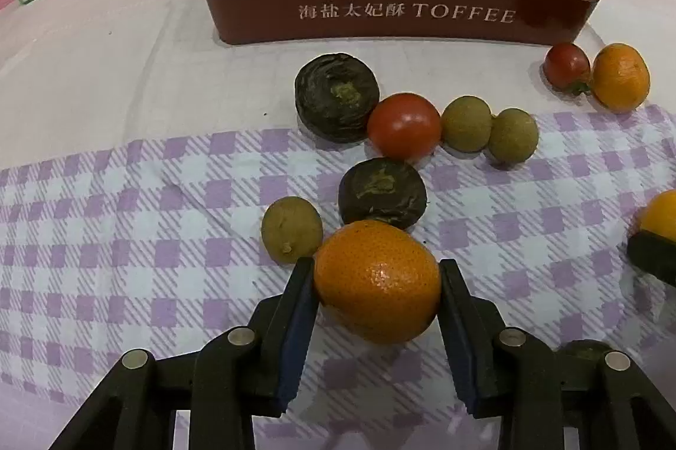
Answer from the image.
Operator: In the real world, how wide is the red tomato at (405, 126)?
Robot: about 30 mm
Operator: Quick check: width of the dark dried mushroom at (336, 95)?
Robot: about 35 mm
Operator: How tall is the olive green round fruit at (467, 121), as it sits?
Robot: about 21 mm
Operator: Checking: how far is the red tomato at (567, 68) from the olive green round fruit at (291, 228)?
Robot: about 163 mm
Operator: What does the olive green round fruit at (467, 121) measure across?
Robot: about 23 mm
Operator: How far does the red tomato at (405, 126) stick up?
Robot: about 25 mm
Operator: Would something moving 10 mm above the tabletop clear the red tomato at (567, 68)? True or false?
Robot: false
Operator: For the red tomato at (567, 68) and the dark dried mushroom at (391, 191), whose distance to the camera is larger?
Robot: the red tomato
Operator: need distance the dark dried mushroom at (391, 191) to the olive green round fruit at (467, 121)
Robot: about 48 mm
